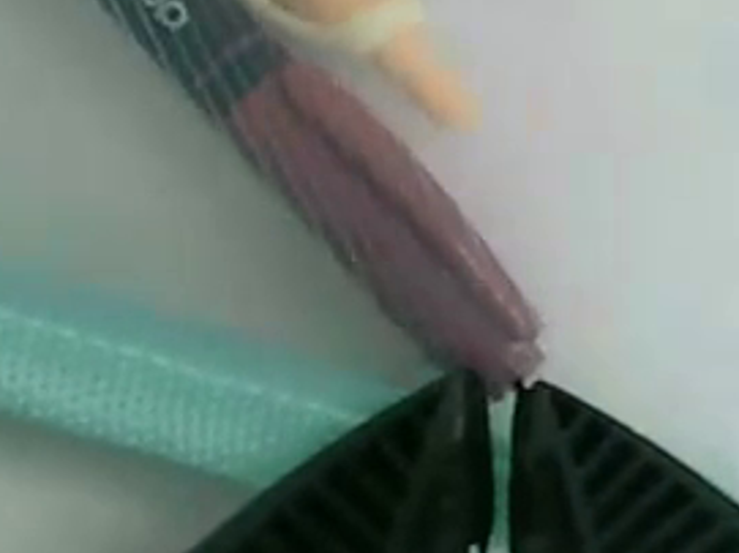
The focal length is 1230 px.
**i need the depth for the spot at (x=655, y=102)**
15 centimetres

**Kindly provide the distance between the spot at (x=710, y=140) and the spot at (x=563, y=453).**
5 centimetres

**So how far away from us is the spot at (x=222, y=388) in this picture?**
14 centimetres

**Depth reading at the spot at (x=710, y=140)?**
15 centimetres

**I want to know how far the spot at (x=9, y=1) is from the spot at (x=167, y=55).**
2 centimetres

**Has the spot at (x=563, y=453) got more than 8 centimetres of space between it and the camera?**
Yes

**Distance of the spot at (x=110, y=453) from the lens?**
15 centimetres

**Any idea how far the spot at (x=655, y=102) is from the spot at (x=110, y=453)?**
8 centimetres

